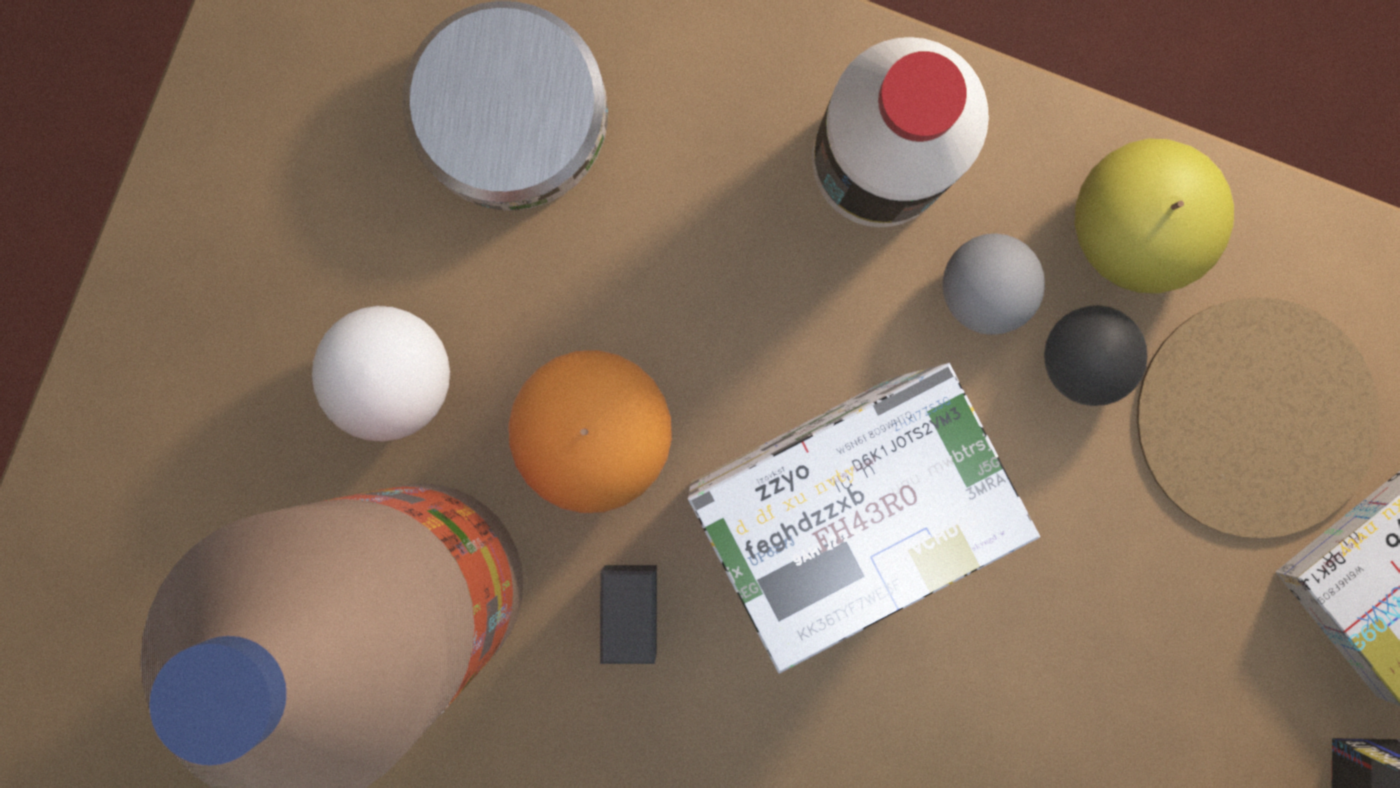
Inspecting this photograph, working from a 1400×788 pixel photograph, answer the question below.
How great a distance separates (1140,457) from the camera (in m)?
0.72

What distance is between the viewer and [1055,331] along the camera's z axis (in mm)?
694

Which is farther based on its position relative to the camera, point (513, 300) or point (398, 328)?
point (513, 300)

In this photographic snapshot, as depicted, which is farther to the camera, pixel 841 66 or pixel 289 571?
pixel 841 66

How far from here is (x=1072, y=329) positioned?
2.250 feet

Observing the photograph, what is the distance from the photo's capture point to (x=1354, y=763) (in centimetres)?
69.2

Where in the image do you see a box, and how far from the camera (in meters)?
(860, 513), 0.547 meters

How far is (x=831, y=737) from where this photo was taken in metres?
0.72

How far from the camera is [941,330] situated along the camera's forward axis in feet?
2.37

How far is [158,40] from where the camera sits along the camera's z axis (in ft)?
5.28

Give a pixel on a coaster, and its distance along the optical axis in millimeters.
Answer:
[1258, 417], 716 millimeters

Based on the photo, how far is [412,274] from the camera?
0.72m

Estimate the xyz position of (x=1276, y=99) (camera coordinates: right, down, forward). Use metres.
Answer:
(0.562, -0.287, 1.608)

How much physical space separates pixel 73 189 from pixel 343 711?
1296 mm

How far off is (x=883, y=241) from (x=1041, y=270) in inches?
2.82

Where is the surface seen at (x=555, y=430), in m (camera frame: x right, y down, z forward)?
(-0.058, 0.015, 0.659)

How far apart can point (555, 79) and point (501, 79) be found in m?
0.02

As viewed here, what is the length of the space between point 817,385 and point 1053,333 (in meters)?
0.10

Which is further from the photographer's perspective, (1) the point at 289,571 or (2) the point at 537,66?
(2) the point at 537,66
